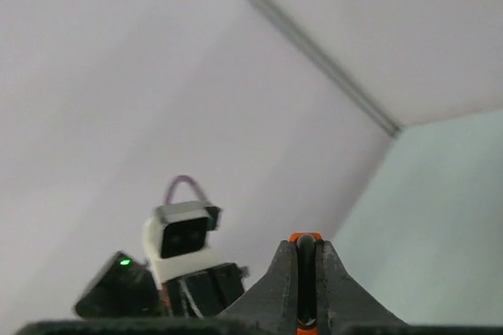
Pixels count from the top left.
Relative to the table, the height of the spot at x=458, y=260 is 0.000 m.
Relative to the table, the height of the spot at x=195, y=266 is 0.323 m.
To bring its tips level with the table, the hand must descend 0.339 m.
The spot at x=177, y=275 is 0.332 m above the table.
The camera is 0.403 m above the table.
